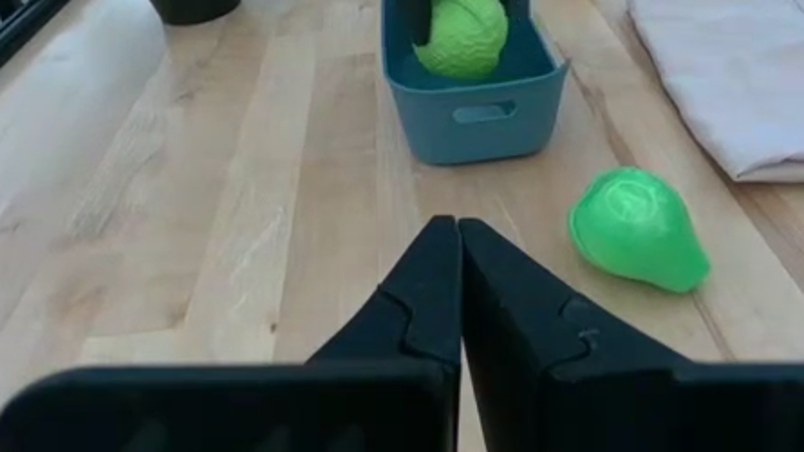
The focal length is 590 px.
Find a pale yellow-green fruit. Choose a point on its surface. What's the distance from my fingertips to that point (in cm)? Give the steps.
Where the fingertips would meet: at (463, 249), depth ≈ 11.0 cm
Pale yellow-green fruit: at (463, 26), depth ≈ 30.7 cm
Forward = object depth - fingertip depth = 30.7 - 11.0 = 19.7 cm
Right of the fingertips ≈ 1.8 cm
Down from the fingertips ≈ -8.2 cm
Total distance = √(forward² + right² + down²) = √(19.7² + 1.8² + (-8.2)²) = 21.4 cm
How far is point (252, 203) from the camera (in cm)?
34.6
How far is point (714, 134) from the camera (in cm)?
32.3
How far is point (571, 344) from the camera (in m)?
0.062
